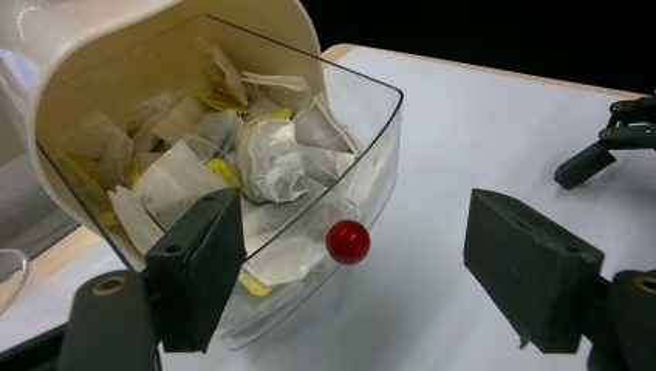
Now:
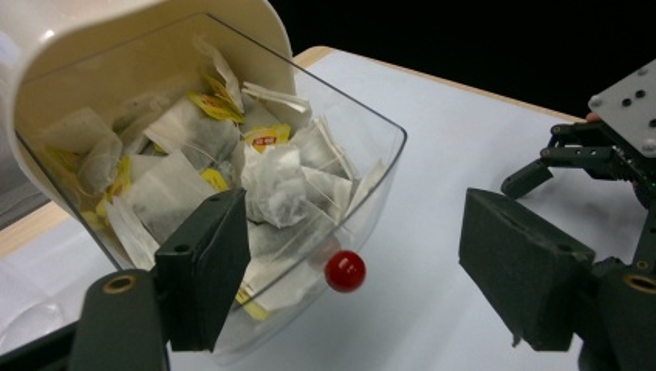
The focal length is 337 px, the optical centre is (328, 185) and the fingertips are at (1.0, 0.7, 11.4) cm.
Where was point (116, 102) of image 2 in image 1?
[128, 107]
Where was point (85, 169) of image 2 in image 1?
[101, 170]
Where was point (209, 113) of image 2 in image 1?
[212, 106]
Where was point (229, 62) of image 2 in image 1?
[231, 57]
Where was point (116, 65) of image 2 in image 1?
[126, 69]
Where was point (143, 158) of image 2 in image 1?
[152, 155]
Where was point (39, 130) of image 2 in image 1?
[58, 138]
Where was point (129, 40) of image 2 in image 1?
[137, 44]
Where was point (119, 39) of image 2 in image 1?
[129, 44]
